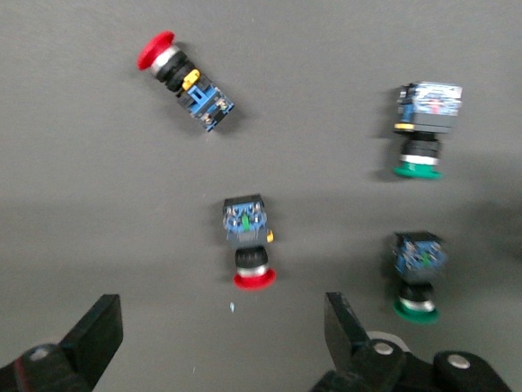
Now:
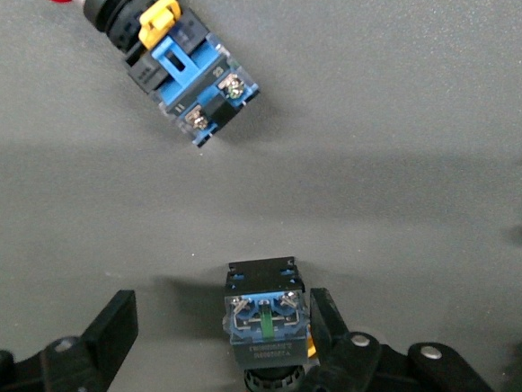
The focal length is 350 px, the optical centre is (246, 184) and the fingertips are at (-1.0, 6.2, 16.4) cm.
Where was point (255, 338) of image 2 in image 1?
[239, 230]
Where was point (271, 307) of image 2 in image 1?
[247, 213]
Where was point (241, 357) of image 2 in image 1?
[232, 241]
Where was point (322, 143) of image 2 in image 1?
[268, 131]
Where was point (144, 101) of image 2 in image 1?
[182, 112]
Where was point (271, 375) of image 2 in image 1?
[249, 251]
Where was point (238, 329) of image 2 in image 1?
[230, 226]
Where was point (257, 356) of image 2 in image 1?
[241, 240]
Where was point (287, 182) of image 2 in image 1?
[252, 152]
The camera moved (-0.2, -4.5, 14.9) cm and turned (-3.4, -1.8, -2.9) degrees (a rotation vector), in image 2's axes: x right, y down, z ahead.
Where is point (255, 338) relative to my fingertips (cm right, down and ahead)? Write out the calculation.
In image 1: (239, 230)
Lens distortion: small
Without the rotation = (239, 230) rotated by (3.4, 1.8, 2.9) degrees = (248, 209)
Parallax in y = 209 - 338 = -129 px
Pixels from centre = 209 - 184 = 25 px
Depth = (focal length * move down - pixels from centre * move ahead) / parallax = (350 * (-4.5) - 25 * 14.9) / (-129) = (-1575 - 372.5) / (-129) = -1947.5 / (-129) = 15.1 cm
Right of the camera = (x - centre x) * depth / focal length = (255 - 246) * 15.1 / 350 = 0.4 cm
Down from the camera = (y - centre y) * depth / focal length = (338 - 184) * 15.1 / 350 = 6.6 cm
Offset = (right, down, depth) - fingertips = (0.4, 6.6, 15.1) - (-1.0, 6.2, 16.4) = (1.4, 0.4, -1.3) cm
Between the fingers? yes
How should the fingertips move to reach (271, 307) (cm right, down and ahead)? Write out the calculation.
In image 1: (247, 213)
Lens distortion: small
Without the rotation = (247, 213) rotated by (3.4, 1.8, 2.9) degrees = (257, 192)
Parallax in y = 192 - 307 = -115 px
Pixels from centre = 192 - 184 = 8 px
Depth = (focal length * move down - pixels from centre * move ahead) / parallax = (350 * (-4.5) - 8 * 14.9) / (-115) = (-1575 - 119.2) / (-115) = -1694.2 / (-115) = 14.7 cm
Right of the camera = (x - centre x) * depth / focal length = (271 - 246) * 14.7 / 350 = 1.1 cm
Down from the camera = (y - centre y) * depth / focal length = (307 - 184) * 14.7 / 350 = 5.2 cm
Offset = (right, down, depth) - fingertips = (1.1, 5.2, 14.7) - (-1.0, 6.2, 16.4) = (2.1, -1.0, -1.7) cm
Between the fingers? maybe
